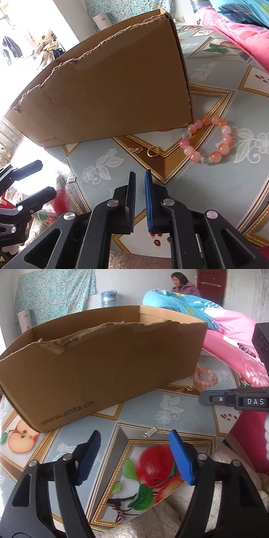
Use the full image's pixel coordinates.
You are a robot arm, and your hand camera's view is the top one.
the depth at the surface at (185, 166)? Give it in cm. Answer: 12.2 cm.
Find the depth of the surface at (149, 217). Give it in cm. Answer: 7.2 cm.
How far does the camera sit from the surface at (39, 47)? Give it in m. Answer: 1.497 m.
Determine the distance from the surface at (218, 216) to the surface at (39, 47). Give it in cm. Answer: 252.6 cm.
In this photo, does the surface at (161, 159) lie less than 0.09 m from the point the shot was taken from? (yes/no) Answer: No.
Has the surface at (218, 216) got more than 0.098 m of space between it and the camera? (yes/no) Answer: No.
